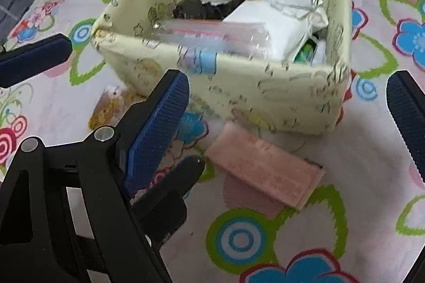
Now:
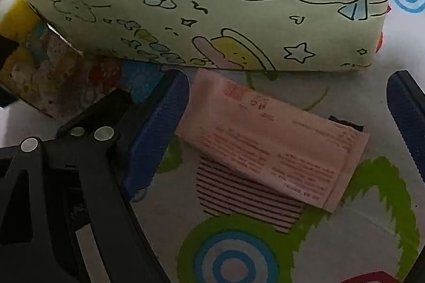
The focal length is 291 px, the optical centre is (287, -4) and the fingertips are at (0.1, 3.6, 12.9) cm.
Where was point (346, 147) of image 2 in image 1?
[311, 176]
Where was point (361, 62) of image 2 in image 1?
[326, 130]
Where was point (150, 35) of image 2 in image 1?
[204, 103]
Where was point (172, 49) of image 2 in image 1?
[215, 111]
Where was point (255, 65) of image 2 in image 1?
[265, 125]
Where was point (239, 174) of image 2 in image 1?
[249, 184]
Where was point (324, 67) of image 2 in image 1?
[304, 131]
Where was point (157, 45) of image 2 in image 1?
[206, 108]
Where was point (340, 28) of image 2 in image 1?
[315, 115]
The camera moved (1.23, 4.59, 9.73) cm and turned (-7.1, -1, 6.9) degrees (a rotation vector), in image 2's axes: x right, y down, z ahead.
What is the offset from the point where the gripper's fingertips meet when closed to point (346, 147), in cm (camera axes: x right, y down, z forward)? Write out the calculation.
In image 1: (311, 176)
Lens distortion: too large to triangulate
Depth ≈ 11.0 cm
Right of the camera ≈ 2.5 cm
Down from the camera ≈ 6.4 cm
From the fingertips = (right, down, depth) − fingertips = (2.5, 6.4, 11.0) − (0.1, 3.6, 12.9) = (2.4, 2.8, -1.9) cm
Between the fingers? no
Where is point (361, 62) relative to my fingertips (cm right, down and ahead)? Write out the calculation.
In image 1: (326, 130)
Lens distortion: too large to triangulate
Depth ≈ 12.7 cm
Right of the camera ≈ 3.4 cm
Down from the camera ≈ 3.0 cm
From the fingertips = (right, down, depth) − fingertips = (3.4, 3.0, 12.7) − (0.1, 3.6, 12.9) = (3.3, -0.6, -0.2) cm
Between the fingers? maybe
